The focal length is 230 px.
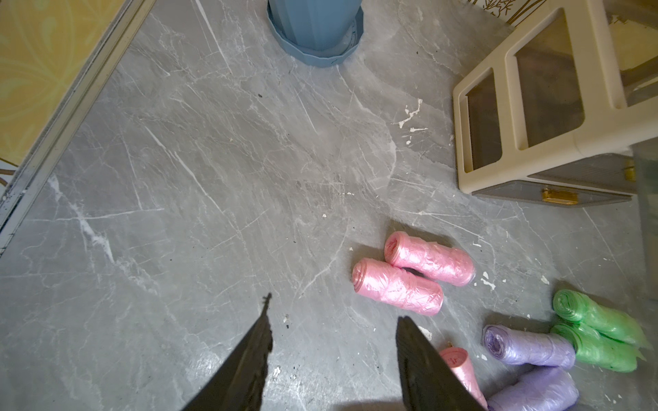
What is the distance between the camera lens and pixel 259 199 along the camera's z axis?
0.874 feet

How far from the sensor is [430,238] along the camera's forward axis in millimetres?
304

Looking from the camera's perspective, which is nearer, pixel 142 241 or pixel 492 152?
pixel 142 241

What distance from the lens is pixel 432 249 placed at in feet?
0.88

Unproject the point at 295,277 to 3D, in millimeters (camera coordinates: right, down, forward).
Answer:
(-39, 83, 259)

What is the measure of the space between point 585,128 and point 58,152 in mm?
483

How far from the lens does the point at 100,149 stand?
242 mm

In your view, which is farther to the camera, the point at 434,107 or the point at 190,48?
the point at 434,107

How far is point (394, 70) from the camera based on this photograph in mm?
344

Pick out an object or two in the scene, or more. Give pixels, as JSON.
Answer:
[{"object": "pink film rolls", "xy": [399, 286]}]

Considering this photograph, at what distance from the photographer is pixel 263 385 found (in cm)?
8.8

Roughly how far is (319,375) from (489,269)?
0.832 feet

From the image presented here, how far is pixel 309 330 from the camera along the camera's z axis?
9.92 inches

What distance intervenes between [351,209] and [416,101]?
0.19 meters

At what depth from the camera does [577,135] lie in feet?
0.62

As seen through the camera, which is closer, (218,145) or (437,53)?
(218,145)

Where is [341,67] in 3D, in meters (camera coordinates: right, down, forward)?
(0.015, -0.175, 0.325)

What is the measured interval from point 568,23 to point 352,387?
394 mm
